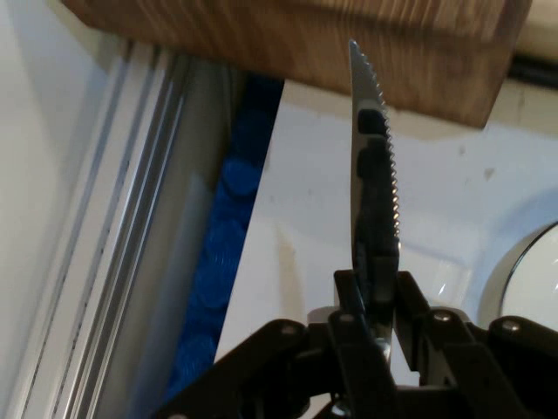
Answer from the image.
Q: checking depth order, pixel 535,330 or pixel 191,312 nearer the camera?
A: pixel 535,330
Q: checking depth order, pixel 506,124 or pixel 64,234 nearer the camera?
A: pixel 506,124
Q: checking depth order, pixel 279,164 or pixel 187,165 nearer the camera?
A: pixel 279,164
Q: So how far is pixel 279,164 from pixel 506,124?
A: ~0.184 meters
Q: Less than 0.3 meters between the lens and pixel 174,35? Reply YES or NO.
A: NO
